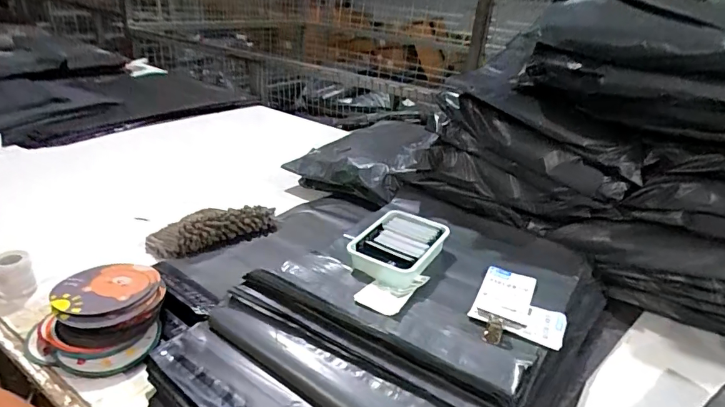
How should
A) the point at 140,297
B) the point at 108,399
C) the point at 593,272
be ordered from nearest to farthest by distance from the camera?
the point at 108,399 < the point at 140,297 < the point at 593,272

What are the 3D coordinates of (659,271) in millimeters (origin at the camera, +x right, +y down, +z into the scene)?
(514, 118, 777)

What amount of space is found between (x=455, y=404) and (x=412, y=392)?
1.92 inches

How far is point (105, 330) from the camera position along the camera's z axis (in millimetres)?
629

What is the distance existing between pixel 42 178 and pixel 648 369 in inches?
56.31

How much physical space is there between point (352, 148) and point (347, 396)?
0.756 meters

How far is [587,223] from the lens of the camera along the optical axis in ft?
2.688

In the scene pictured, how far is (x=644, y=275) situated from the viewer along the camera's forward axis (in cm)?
80.0

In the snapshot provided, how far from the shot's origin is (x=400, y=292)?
0.708m

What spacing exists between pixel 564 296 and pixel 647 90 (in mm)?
386

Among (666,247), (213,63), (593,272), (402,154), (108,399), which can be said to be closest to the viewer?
(108,399)

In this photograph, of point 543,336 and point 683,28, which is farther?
point 683,28

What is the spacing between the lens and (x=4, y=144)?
1.224 meters

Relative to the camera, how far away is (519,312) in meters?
0.681

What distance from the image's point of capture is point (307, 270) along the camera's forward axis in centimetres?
72.7

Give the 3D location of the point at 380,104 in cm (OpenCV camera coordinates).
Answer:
(9.3, -51.5, 233.6)

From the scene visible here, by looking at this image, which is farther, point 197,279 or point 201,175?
point 201,175

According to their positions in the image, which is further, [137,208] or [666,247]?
[137,208]

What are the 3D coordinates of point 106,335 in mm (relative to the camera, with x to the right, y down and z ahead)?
(-358, 185, 629)

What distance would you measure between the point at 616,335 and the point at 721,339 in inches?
7.39

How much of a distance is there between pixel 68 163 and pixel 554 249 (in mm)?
1250

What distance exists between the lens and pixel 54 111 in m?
1.383

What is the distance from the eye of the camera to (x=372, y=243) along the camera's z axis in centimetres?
77.7
